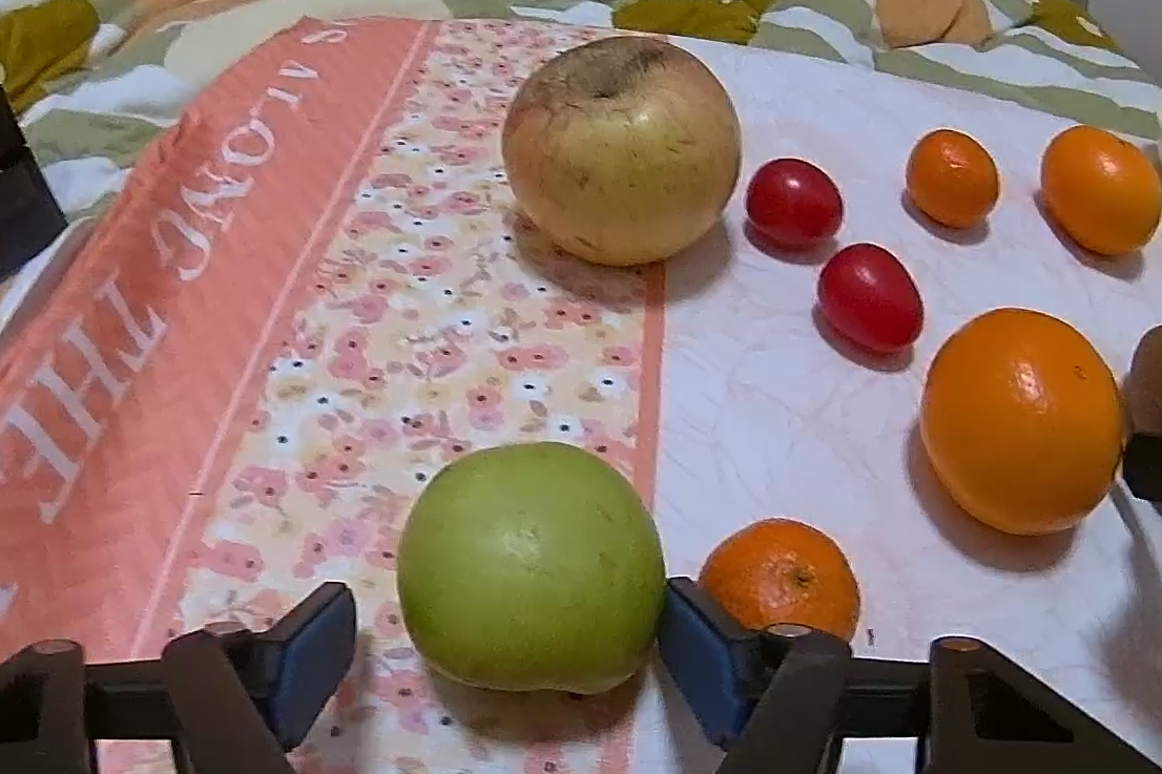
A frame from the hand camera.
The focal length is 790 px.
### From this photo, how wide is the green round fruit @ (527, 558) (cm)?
4.8

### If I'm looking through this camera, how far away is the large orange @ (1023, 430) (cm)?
15.2

